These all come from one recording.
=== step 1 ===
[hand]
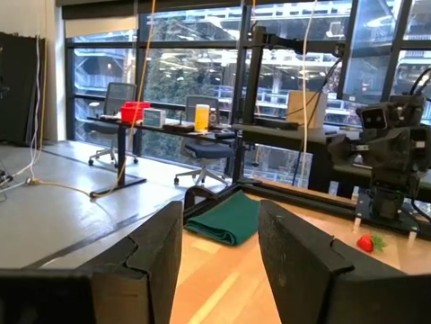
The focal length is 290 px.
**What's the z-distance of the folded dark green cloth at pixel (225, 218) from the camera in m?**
0.62

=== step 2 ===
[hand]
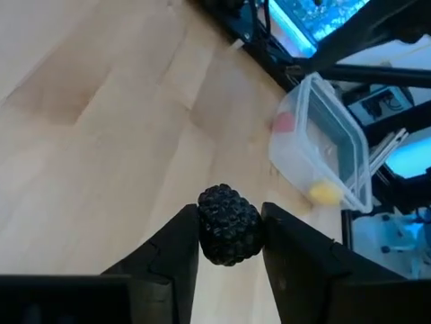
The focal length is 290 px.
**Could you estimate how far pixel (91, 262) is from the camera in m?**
0.20

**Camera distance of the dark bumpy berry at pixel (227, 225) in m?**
0.09

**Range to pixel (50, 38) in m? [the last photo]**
0.24

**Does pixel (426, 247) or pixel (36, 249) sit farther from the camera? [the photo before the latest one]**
pixel (36, 249)

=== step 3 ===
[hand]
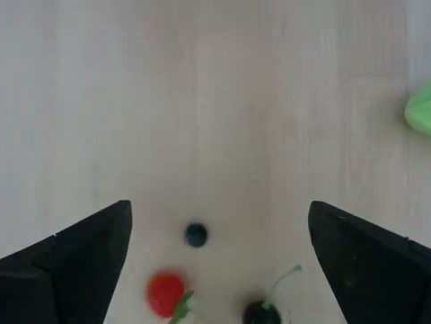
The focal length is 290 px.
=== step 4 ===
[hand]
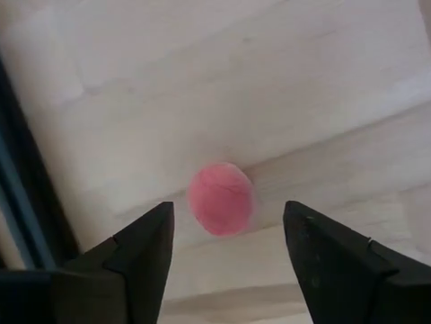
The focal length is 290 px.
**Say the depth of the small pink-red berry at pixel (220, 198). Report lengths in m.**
0.13

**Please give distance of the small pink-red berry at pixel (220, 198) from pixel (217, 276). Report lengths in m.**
0.05

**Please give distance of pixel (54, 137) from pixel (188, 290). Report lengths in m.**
0.11

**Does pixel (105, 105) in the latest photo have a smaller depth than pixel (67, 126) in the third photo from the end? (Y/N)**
Y

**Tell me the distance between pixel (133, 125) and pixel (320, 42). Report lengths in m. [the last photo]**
0.10

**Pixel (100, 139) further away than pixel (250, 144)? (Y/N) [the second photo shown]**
N

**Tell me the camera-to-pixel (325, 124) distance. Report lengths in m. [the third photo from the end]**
0.52

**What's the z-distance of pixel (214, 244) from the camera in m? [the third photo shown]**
0.19

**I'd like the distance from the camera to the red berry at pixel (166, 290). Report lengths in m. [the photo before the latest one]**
0.17

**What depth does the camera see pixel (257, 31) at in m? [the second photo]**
0.47

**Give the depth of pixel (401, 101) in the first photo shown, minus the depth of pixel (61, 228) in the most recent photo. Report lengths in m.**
0.43

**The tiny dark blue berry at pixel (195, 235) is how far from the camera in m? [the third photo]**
0.18

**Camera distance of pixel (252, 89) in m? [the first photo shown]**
1.11

